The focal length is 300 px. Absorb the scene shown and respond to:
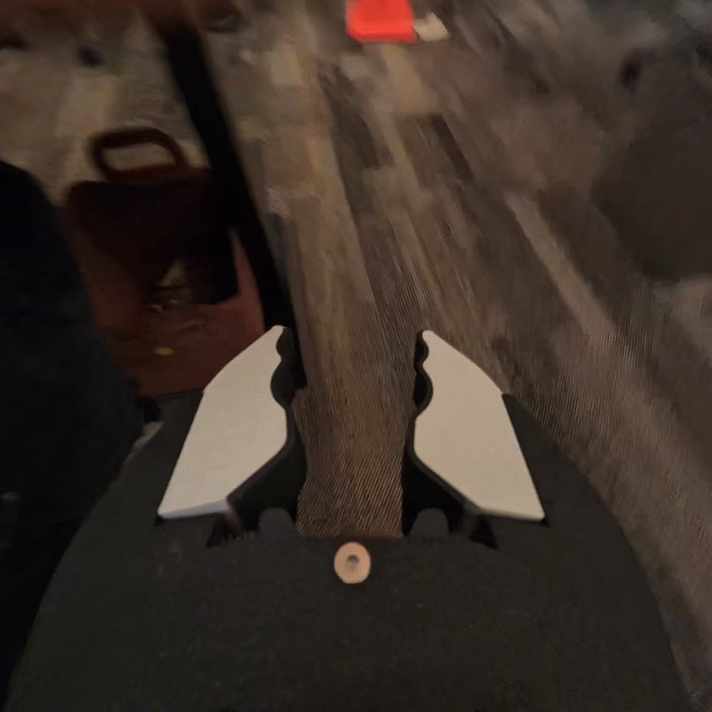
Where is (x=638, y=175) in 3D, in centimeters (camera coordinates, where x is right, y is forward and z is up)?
(77.1, 81.4, 49.2)

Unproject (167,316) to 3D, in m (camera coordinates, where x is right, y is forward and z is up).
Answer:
(-0.300, 0.476, 0.062)

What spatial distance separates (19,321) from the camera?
229 millimetres

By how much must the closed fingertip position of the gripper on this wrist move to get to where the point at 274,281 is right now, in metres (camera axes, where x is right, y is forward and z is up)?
(-0.194, 0.568, 0.167)

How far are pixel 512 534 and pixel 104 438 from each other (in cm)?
35.0

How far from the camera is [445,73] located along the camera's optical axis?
4.232ft

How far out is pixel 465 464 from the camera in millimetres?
69

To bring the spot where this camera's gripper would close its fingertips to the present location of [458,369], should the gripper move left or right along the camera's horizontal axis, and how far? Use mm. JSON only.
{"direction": "right", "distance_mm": 35}

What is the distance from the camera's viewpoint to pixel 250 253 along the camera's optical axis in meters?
0.620

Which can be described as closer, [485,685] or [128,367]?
[485,685]

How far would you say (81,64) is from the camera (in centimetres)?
133.0

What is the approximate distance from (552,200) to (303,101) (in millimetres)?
1019

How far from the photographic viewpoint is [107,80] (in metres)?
1.271

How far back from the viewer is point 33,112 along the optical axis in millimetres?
1170

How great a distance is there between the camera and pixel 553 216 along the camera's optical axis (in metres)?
0.935

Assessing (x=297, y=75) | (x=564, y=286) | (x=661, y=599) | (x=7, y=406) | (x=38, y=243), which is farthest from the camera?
(x=297, y=75)

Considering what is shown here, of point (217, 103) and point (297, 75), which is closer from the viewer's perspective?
point (217, 103)

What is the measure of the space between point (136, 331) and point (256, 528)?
20.84 inches

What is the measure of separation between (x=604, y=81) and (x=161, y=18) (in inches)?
70.95

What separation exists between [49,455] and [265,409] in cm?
26.0

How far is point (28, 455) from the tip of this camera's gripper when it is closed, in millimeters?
256

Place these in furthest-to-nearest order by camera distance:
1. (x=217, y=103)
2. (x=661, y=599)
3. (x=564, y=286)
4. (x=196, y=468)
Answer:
(x=564, y=286) > (x=661, y=599) > (x=217, y=103) > (x=196, y=468)

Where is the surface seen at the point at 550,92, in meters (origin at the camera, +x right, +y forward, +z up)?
(0.798, 1.225, 1.079)

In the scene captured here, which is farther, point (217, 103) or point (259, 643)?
point (217, 103)

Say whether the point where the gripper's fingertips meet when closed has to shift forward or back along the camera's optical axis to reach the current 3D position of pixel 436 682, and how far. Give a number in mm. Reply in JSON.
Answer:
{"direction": "back", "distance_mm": 105}

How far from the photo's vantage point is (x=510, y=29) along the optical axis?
1.459 meters

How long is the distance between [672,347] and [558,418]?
37.5 centimetres
